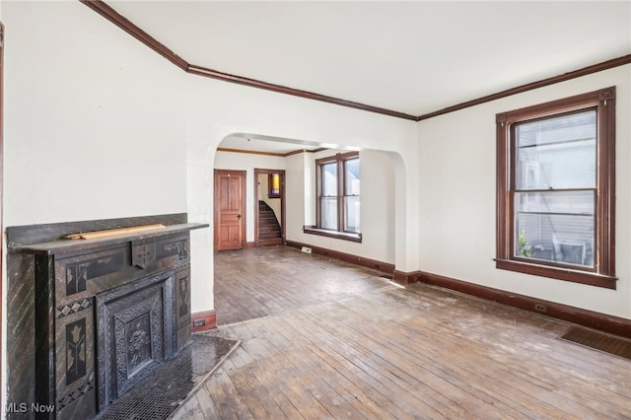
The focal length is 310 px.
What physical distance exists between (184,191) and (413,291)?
343cm

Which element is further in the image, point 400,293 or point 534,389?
point 400,293

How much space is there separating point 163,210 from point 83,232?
0.77 m

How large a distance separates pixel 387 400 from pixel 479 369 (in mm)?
904

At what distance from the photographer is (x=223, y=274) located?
18.3ft

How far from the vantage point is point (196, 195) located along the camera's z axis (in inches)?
122

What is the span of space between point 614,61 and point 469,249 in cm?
254

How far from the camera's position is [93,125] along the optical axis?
2012 millimetres

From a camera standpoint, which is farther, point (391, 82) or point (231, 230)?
point (231, 230)

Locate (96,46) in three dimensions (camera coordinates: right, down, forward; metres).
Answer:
(-1.47, -1.10, 2.06)

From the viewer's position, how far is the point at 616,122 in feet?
9.92

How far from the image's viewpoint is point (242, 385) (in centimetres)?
227

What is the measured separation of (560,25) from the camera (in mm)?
2395

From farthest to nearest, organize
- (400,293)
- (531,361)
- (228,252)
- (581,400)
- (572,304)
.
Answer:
(228,252) > (400,293) > (572,304) > (531,361) > (581,400)

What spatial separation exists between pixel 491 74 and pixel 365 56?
59.8 inches

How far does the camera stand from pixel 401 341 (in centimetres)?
295

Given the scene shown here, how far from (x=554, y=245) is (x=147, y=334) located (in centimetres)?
429

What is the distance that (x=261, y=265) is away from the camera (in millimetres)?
6250

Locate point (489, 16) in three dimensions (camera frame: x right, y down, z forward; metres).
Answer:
(1.29, -1.44, 2.28)

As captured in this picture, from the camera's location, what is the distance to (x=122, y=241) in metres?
1.89

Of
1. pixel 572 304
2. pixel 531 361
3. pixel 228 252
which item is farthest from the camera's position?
pixel 228 252

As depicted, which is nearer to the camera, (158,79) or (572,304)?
(158,79)

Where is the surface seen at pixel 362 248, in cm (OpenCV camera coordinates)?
(94, 78, 614)
